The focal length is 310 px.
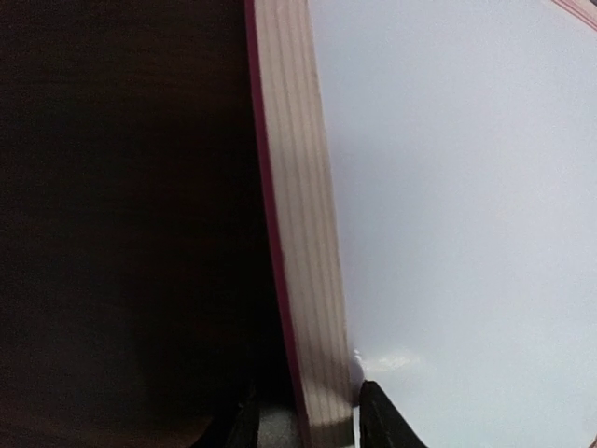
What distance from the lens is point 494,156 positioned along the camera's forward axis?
0.107 m

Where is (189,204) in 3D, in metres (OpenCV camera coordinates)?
(-0.032, -0.008, 0.083)

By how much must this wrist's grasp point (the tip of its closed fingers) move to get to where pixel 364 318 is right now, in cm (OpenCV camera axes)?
(1.7, -2.6, 0.4)

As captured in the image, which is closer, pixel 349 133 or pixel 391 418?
pixel 391 418

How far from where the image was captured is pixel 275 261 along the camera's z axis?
0.251ft

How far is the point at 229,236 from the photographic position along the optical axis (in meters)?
0.087

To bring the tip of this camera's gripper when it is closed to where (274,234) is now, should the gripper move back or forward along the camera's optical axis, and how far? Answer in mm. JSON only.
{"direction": "back", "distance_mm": 18}

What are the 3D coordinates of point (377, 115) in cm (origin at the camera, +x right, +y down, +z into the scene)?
(2.2, -3.7, 9.2)

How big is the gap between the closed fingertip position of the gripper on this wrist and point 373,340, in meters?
0.028

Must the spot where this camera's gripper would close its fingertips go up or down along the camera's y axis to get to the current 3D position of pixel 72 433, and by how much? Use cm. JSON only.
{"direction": "down", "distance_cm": 2.1}

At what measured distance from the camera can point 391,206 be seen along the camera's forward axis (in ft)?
0.317

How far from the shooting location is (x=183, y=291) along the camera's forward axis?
0.277 feet

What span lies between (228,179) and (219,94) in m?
0.025

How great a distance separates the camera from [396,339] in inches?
4.00

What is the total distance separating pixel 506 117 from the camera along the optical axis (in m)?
0.108

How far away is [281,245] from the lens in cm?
7.5

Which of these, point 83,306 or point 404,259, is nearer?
point 83,306

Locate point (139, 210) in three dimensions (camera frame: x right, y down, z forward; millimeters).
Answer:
(-46, -6, 79)

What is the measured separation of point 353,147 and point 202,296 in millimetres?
62

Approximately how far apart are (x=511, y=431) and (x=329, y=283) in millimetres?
169

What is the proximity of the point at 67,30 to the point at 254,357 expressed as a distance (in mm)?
121

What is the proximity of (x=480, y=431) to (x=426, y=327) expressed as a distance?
88 mm

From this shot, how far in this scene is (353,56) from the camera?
0.287 feet

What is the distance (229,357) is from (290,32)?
97 mm
